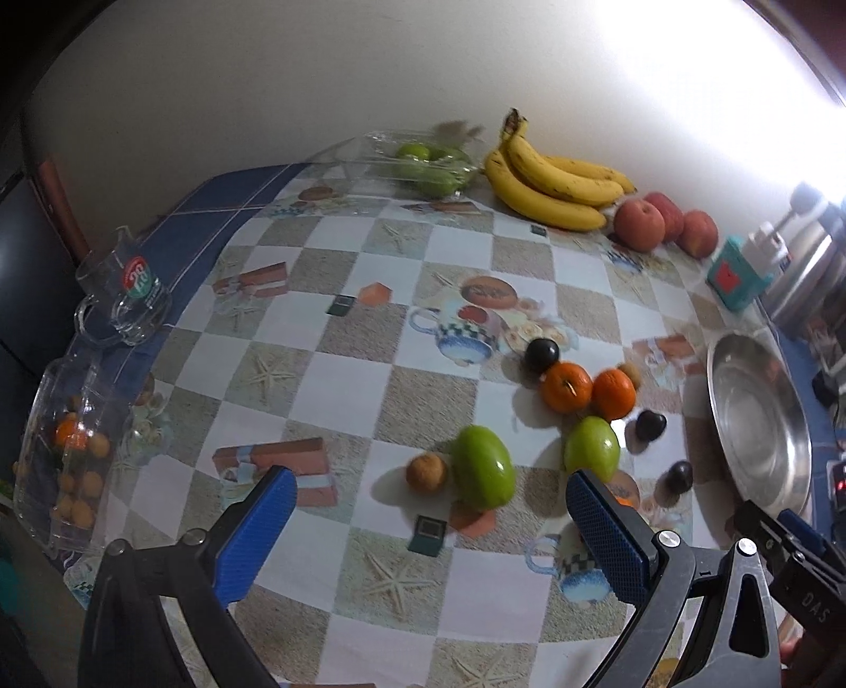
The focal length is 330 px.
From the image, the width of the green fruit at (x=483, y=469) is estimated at 3.5 cm.
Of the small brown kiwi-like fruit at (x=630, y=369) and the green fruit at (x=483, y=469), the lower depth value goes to the green fruit.
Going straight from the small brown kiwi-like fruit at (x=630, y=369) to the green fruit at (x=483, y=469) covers 15.2 cm.
